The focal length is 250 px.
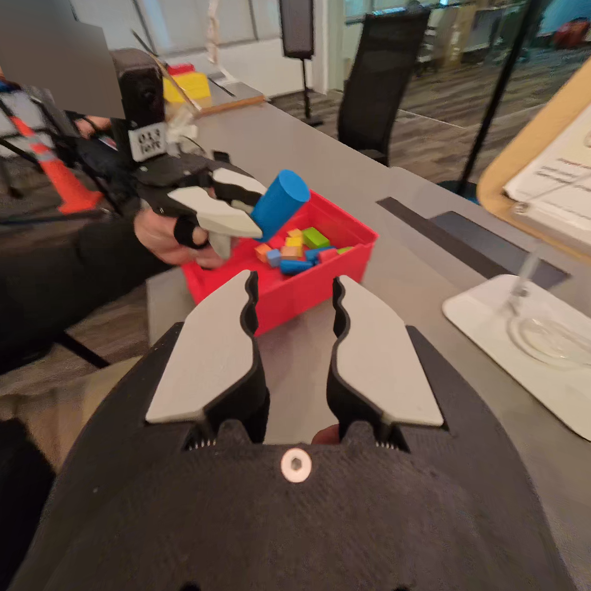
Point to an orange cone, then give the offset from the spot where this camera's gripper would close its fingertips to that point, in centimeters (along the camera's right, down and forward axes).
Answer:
[64, 182], offset (-202.4, -98.0, 202.6)

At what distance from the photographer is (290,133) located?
1.09m

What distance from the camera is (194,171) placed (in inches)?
9.65

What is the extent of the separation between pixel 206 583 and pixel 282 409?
1.015 feet

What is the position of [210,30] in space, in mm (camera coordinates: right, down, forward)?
(-563, -1750, 1634)

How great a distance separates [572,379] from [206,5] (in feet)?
17.68

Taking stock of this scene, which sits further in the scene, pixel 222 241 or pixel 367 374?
pixel 222 241

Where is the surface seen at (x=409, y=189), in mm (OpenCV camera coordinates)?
(305, -283, 665)

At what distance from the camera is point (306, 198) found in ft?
0.63

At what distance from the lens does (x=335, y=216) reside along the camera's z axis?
458 millimetres

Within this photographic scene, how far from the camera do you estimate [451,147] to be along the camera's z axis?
7.981ft

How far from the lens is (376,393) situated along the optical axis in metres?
0.07

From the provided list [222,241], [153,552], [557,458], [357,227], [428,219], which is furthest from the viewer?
[428,219]

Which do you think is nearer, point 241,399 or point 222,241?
point 241,399

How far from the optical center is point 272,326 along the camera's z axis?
0.41 m

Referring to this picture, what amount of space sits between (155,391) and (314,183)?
781 millimetres

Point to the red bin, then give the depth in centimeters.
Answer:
(287,297), 36.5 centimeters

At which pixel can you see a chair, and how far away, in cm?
[377, 80], 108.4 cm

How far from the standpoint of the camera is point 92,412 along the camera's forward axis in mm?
356

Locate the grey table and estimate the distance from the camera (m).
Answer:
[400, 271], 0.468 m

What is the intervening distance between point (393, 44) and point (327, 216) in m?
1.05
